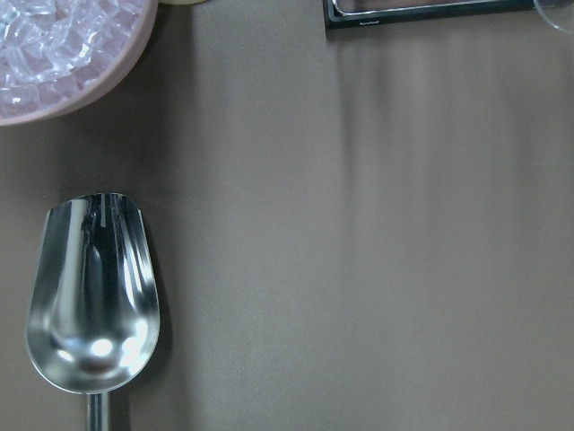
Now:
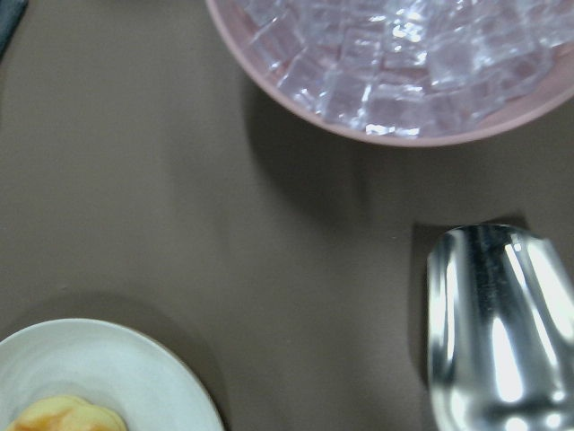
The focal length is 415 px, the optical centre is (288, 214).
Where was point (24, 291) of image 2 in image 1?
out of view
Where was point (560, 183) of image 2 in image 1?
[181, 168]
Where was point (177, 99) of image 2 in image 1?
out of view
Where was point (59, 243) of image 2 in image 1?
out of view
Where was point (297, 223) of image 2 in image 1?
out of view
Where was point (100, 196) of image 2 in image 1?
out of view
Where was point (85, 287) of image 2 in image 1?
out of view
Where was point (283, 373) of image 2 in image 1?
out of view
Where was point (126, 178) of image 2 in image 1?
out of view
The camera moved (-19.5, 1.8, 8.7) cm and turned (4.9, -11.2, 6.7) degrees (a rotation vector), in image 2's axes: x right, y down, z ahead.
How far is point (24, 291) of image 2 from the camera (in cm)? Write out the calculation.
In image 1: out of view, so can't triangulate
Estimated depth: about 31.1 cm
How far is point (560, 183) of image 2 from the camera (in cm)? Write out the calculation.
In image 1: (181, 168)
Lens distortion: small
Without the rotation = (181, 168) rotated by (-4.9, 11.2, -6.7) degrees = (262, 212)
Disparity in x = 262 - 560 = -298 px
Pixels from centre = 262 - 288 = -26 px
Depth = (focal length * move right - pixels from centre * move ahead) / disparity = (415 * (-19.5) - (-26) * 8.7) / (-298) = (-8092.5 - (-226.2)) / (-298) = -7866.3 / (-298) = 26.4 cm
